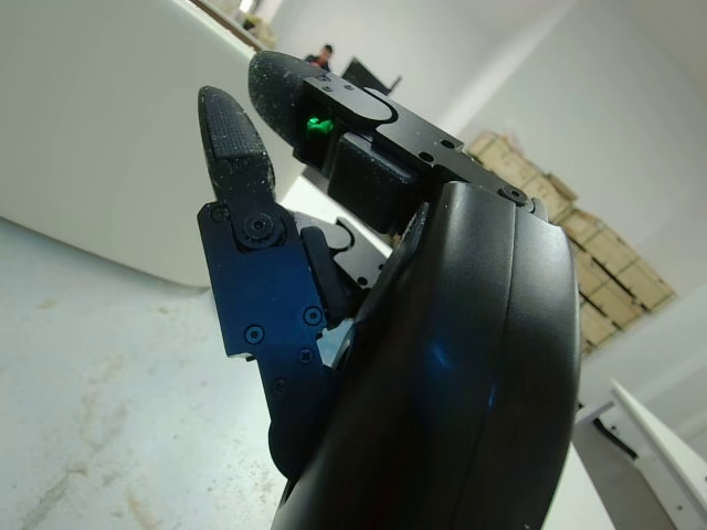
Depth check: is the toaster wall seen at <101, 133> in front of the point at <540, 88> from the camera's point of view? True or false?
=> true
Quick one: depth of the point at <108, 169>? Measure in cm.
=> The point at <108, 169> sits about 21.0 cm away.
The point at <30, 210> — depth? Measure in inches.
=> Its depth is about 8.5 in.
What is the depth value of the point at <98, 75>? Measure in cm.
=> It's 17.7 cm away.
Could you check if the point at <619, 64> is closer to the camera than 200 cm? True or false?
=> false
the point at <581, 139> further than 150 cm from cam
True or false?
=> true
